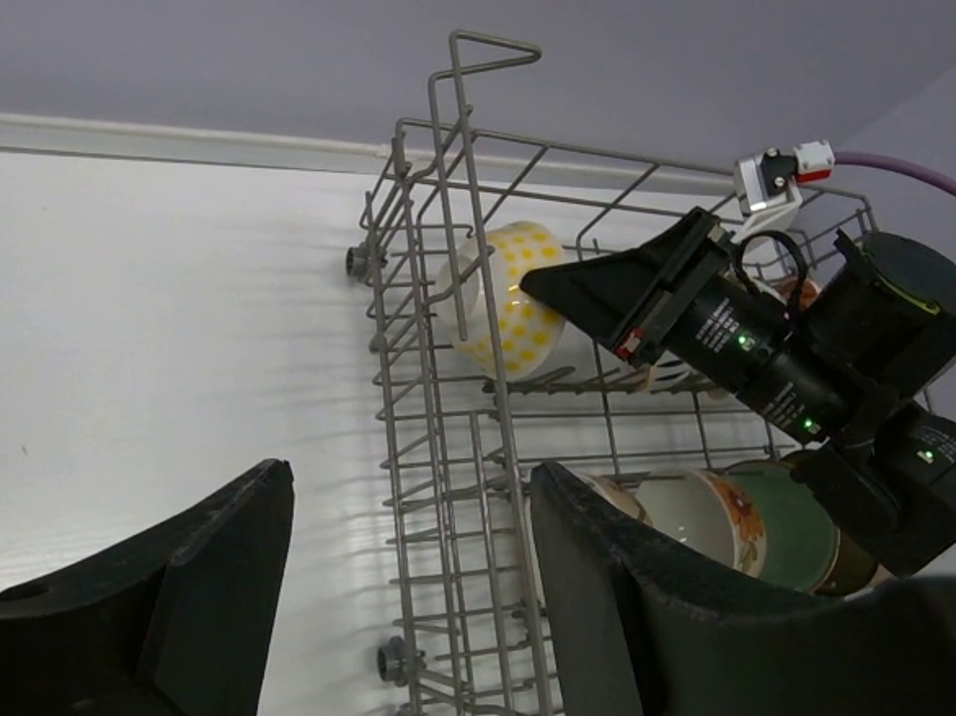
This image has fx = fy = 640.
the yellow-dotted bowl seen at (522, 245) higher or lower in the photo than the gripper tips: higher
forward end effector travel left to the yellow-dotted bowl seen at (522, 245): 11.0 in
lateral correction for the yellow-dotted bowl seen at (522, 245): right
